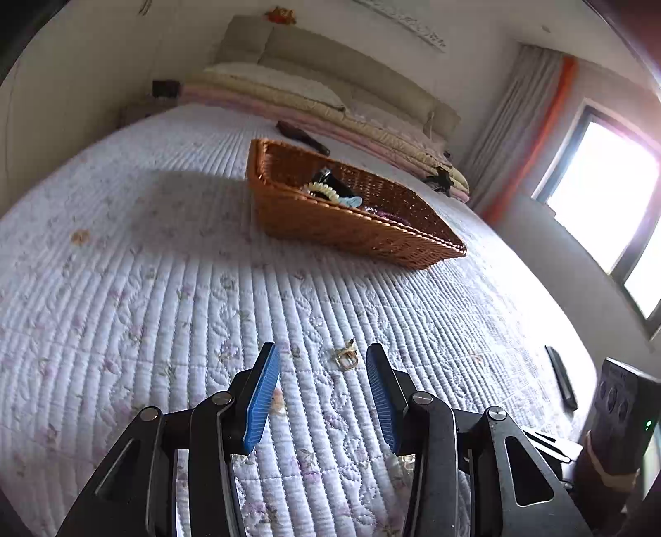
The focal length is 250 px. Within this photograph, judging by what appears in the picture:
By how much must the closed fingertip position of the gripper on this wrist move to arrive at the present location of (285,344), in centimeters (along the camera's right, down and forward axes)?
(-2.6, 0.7, 3.5)

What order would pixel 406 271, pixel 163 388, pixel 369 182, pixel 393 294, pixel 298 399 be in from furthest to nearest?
pixel 369 182
pixel 406 271
pixel 393 294
pixel 298 399
pixel 163 388

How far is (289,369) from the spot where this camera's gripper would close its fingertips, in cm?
3.7

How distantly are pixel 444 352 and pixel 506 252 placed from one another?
1.043 metres

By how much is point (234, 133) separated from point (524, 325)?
78.6 centimetres

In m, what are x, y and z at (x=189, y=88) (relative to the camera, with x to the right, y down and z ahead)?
(-0.578, -0.828, 0.734)

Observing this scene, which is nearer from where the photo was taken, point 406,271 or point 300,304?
point 300,304

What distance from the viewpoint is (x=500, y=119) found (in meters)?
1.562

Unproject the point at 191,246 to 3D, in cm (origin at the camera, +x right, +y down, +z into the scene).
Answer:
(-11.3, -3.1, 19.4)

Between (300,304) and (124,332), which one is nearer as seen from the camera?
(124,332)

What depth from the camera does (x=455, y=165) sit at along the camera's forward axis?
2042 mm

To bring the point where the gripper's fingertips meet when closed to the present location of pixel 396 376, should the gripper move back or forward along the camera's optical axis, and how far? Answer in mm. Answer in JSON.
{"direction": "back", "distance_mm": 37}

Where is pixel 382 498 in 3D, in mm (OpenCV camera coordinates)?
(34, 127, 107)

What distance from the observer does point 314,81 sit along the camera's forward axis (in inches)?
40.43

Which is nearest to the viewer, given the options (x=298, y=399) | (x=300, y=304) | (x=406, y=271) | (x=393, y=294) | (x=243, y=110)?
(x=298, y=399)

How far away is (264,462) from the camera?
0.104 m

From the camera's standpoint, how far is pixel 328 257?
26.3 cm

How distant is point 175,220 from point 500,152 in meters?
2.470

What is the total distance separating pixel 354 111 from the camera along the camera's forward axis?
3.439 feet

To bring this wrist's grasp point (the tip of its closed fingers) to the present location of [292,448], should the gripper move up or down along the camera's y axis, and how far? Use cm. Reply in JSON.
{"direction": "down", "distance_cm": 5.5}

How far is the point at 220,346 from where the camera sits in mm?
145

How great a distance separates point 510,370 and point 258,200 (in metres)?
0.359

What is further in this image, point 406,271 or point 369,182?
point 369,182

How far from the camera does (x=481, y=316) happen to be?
32.6cm

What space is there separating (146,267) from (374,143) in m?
1.246

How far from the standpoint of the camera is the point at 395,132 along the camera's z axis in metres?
1.141

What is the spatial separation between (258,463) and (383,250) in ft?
0.819
